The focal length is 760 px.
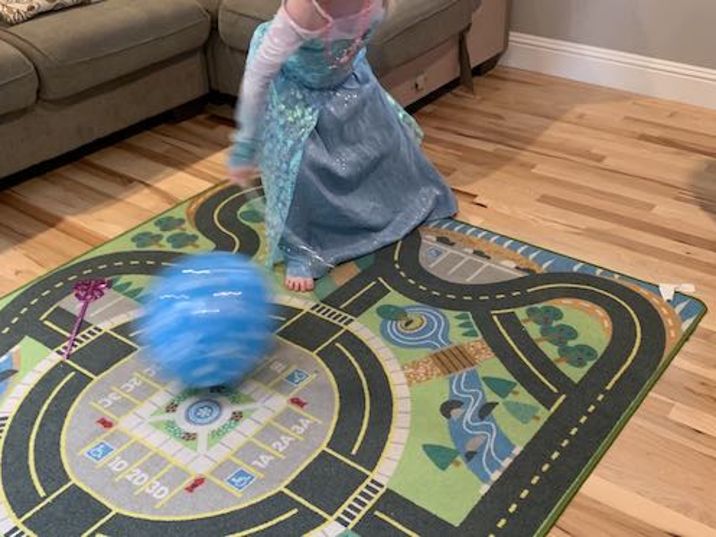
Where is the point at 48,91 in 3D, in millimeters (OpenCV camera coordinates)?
(-973, -557, 2443)

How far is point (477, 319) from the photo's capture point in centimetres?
193

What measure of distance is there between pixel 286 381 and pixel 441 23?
65.6 inches

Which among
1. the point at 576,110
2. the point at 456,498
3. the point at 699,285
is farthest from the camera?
the point at 576,110

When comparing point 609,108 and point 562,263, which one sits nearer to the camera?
point 562,263

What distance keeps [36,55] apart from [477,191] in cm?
145

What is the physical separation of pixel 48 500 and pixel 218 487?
1.07 feet

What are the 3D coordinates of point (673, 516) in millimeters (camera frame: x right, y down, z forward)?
(605, 475, 1437)

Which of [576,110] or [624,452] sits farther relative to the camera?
[576,110]

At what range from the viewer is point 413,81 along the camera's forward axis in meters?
2.96

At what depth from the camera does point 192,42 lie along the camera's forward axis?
2.80 metres

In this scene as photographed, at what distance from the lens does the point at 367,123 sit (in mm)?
2165

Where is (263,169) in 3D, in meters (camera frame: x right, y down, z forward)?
(-0.26, -0.27, 2.12)

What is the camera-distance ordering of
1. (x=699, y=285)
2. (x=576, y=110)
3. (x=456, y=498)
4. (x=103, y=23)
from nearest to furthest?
(x=456, y=498) → (x=699, y=285) → (x=103, y=23) → (x=576, y=110)

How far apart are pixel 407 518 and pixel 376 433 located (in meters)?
0.23

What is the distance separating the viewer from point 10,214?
2451 millimetres

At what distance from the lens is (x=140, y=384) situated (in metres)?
1.77

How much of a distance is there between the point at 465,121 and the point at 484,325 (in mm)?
1332

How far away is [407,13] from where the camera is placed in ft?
8.78

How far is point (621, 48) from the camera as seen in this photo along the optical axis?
10.5 feet

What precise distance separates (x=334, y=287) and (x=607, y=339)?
0.72m

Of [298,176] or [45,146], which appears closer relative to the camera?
[298,176]

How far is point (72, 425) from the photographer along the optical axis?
1667 mm
